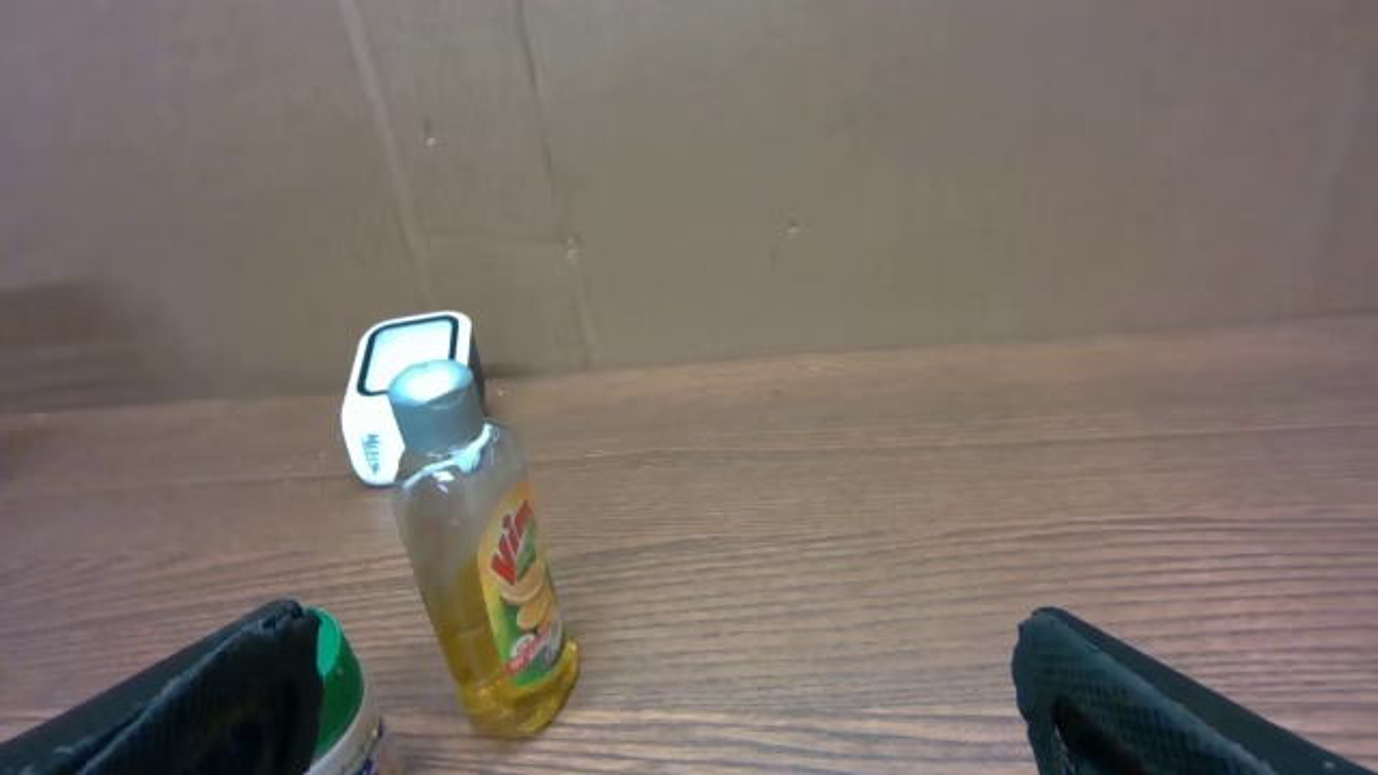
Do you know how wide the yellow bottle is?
Around 5.0 centimeters.

